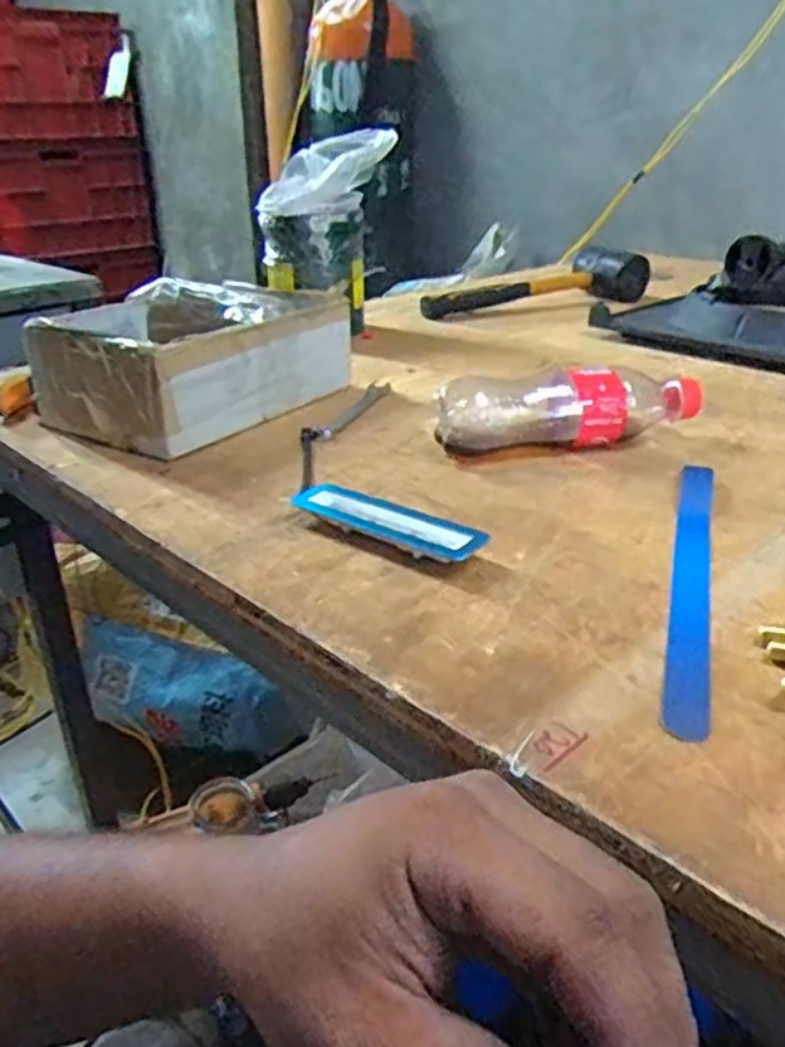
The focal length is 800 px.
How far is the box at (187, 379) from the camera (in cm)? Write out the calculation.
Endpoints: (36, 410), (349, 313)
Actual size ~ 26.2 cm
Apparent size = sqrt((349 - 36)**2 + (410 - 313)**2) = 328 px
Depth = focal length * actual size / apparent size = 800 * 26.2 / 328 = 63.9 cm
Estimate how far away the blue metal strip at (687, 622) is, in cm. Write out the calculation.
Endpoints: (688, 466), (685, 741)
Actual size ~ 13.8 cm
Apparent size = sqrt((688 - 685)**2 + (741 - 466)**2) = 275 px
Depth = focal length * actual size / apparent size = 800 * 13.8 / 275 = 40.1 cm
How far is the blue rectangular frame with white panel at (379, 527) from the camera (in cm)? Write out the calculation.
Endpoints: (296, 494), (476, 553)
Actual size ~ 10.5 cm
Apparent size = sqrt((476 - 296)**2 + (553 - 494)**2) = 189 px
Depth = focal length * actual size / apparent size = 800 * 10.5 / 189 = 44.4 cm
